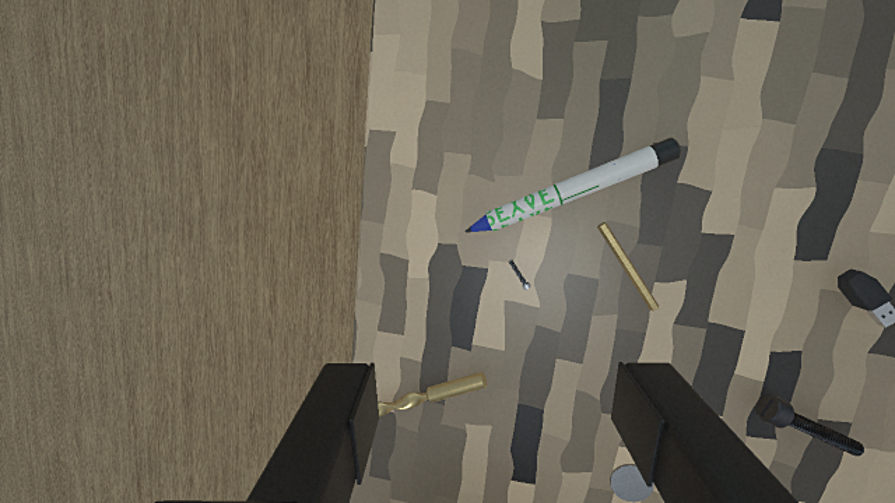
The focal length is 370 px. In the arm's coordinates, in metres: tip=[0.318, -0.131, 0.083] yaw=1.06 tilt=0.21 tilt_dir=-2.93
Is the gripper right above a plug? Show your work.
Plug: pixel (867, 295)
Spot straight below the gripper: (502, 287)
Error right in the image: about 0.178 m
Error up in the image: about 0.003 m
Image right, in the arm's axes = (cos(yaw), sin(yaw)) = (cos(1.06), sin(1.06)) = (0.489, 0.872)
Image up, in the arm's axes = (-sin(yaw), cos(yaw)) = (-0.872, 0.489)
Move = error right * image right + error up * image up = 0.178 * (0.489, 0.872) + 0.003 * (-0.872, 0.489) = (0.084, 0.157) m
New position = tip + move = (0.318, -0.131) + (0.084, 0.157) = (0.402, 0.026) m
Length of the move = sqrt(0.084^2 + 0.157^2) = 0.178 m
Lined up (within 0.02 m)? 0.178 >= 0.02, so no
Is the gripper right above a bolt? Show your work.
Bolt: pixel (519, 275)
Spot straight below the gripper: (502, 287)
Error right in the image: about 0.010 m
Error up in the image: about 0.008 m
Image right, in the arm's axes = (cos(yaw), sin(yaw)) = (cos(1.06), sin(1.06)) = (0.489, 0.872)
Image up, in the arm's axes = (-sin(yaw), cos(yaw)) = (-0.872, 0.489)
Move = error right * image right + error up * image up = 0.010 * (0.489, 0.872) + 0.008 * (-0.872, 0.489) = (-0.002, 0.013) m
New position = tip + move = (0.318, -0.131) + (-0.002, 0.013) = (0.316, -0.118) m
Length of the move = sqrt((-0.002)^2 + 0.013^2) = 0.013 m
Lined up (within 0.02 m)? 0.013 < 0.02, so yes
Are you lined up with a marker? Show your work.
Marker: pixel (579, 186)
Spot straight below the gripper: (502, 287)
Error right in the image: about 0.041 m
Error up in the image: about 0.058 m
Image right, in the arm's axes = (cos(yaw), sin(yaw)) = (cos(1.06), sin(1.06)) = (0.489, 0.872)
Image up, in the arm's axes = (-sin(yaw), cos(yaw)) = (-0.872, 0.489)
Move = error right * image right + error up * image up = 0.041 * (0.489, 0.872) + 0.058 * (-0.872, 0.489) = (-0.031, 0.064) m
New position = tip + move = (0.318, -0.131) + (-0.031, 0.064) = (0.287, -0.067) m
Length of the move = sqrt((-0.031)^2 + 0.064^2) = 0.071 m
Lined up (within 0.02 m)? 0.071 >= 0.02, so no
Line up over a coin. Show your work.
Coin: pixel (629, 484)
Spot straight below the gripper: (502, 287)
Error right in the image: about 0.078 m
Error up in the image: about -0.121 m
Image right, in the arm's axes = (cos(yaw), sin(yaw)) = (cos(1.06), sin(1.06)) = (0.489, 0.872)
Image up, in the arm's axes = (-sin(yaw), cos(yaw)) = (-0.872, 0.489)
Move = error right * image right + error up * image up = 0.078 * (0.489, 0.872) + (-0.121) * (-0.872, 0.489) = (0.144, 0.009) m
New position = tip + move = (0.318, -0.131) + (0.144, 0.009) = (0.462, -0.122) m
Length of the move = sqrt(0.144^2 + 0.009^2) = 0.144 m
Lined up before the move (within 0.02 m)? 0.144 >= 0.02, so no
